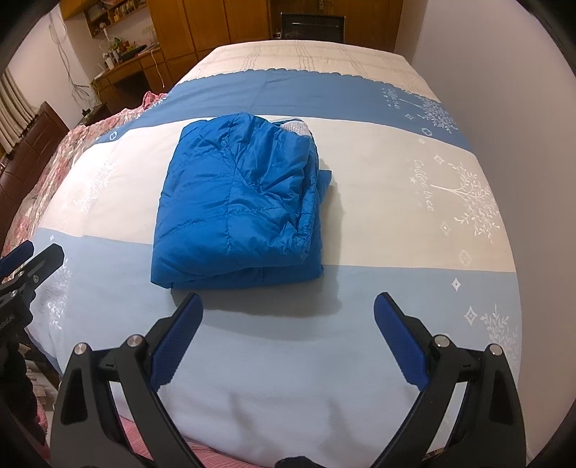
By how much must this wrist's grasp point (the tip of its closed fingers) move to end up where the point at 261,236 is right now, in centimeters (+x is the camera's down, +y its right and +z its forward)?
(-3.7, -2.8, 9.5)

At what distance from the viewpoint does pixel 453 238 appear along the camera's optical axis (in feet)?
1.065

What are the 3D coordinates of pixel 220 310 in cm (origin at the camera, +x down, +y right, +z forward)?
(10.2, -9.3, 28.5)

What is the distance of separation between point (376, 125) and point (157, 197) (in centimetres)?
50.1

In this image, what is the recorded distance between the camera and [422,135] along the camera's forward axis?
0.439 meters

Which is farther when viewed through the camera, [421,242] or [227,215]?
[421,242]

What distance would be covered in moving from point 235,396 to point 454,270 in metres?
0.398

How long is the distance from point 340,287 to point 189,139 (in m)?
0.331

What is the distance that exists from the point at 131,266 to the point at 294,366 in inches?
12.17

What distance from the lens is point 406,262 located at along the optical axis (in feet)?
1.017

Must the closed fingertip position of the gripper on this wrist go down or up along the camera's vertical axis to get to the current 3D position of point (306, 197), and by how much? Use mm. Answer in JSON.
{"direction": "up", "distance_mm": 84}

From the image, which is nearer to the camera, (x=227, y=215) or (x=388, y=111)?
(x=227, y=215)

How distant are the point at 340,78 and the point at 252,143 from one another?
50.1 centimetres

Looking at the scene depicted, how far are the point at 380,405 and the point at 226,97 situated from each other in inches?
29.31

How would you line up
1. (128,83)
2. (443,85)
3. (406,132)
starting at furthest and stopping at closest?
1. (128,83)
2. (443,85)
3. (406,132)

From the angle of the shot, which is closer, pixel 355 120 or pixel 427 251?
pixel 427 251

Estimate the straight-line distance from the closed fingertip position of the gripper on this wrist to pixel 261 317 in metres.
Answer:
0.171

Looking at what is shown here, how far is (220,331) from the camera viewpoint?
272 mm

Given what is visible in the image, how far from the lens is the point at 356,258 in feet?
1.029

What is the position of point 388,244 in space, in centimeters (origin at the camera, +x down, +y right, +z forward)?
(1.2, 15.9, 32.3)

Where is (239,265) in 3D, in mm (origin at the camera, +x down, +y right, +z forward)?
(31, -51, 233)

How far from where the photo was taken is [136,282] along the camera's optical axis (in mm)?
300

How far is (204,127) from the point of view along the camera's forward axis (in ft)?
1.038

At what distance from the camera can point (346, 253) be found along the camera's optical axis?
0.317 meters

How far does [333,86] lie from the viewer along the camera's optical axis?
20.57 inches

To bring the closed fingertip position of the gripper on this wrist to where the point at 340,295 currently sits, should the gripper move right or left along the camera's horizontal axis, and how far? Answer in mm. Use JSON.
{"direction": "right", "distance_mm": 72}

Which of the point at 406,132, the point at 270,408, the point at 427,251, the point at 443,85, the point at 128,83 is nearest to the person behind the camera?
the point at 270,408
